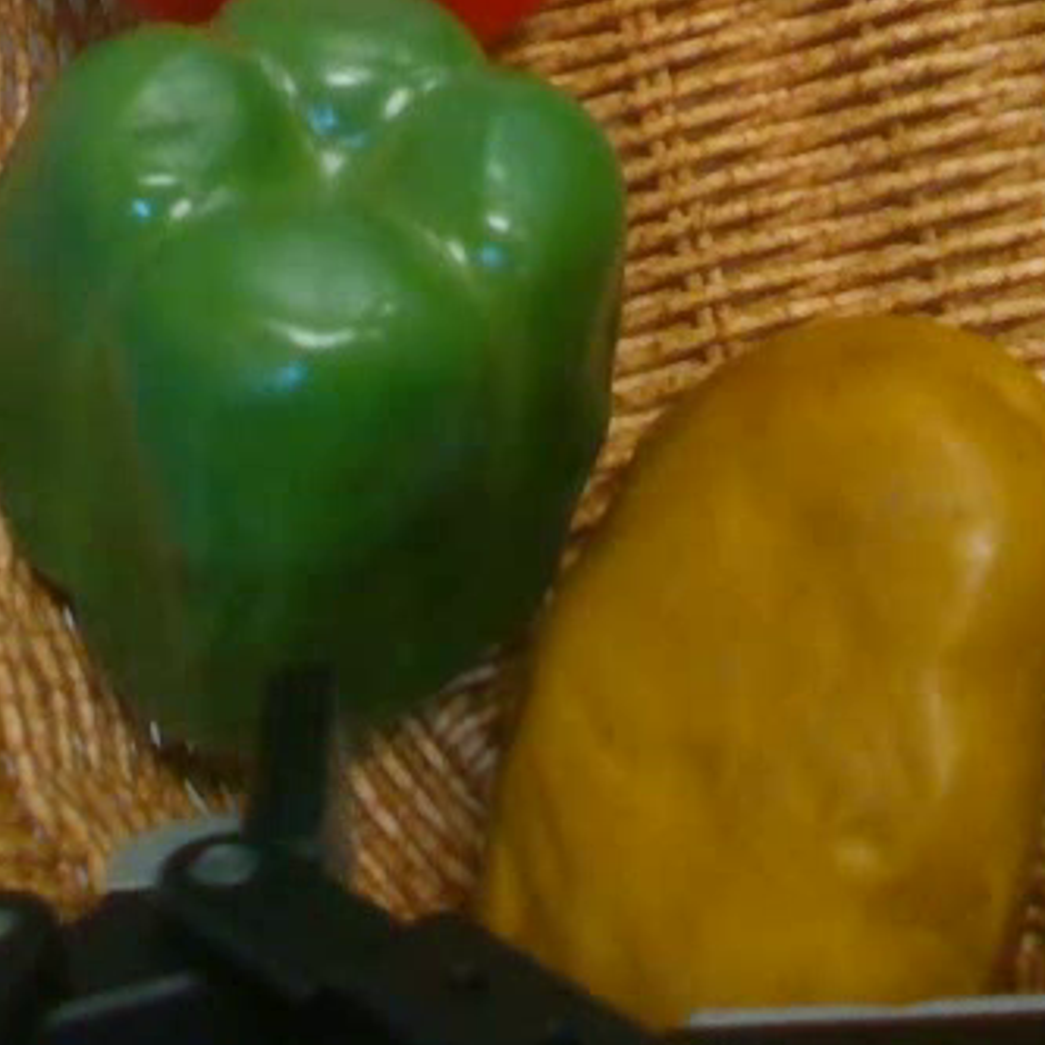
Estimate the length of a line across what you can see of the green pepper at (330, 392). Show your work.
True span ≈ 8.2 cm
Edge pixels: (192, 28), (441, 685)
Span in pixels = sqrt((441 - 192)^2 + (685 - 28)^2) = 703 px
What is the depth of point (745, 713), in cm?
19.5
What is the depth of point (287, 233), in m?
0.18
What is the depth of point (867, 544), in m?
0.19
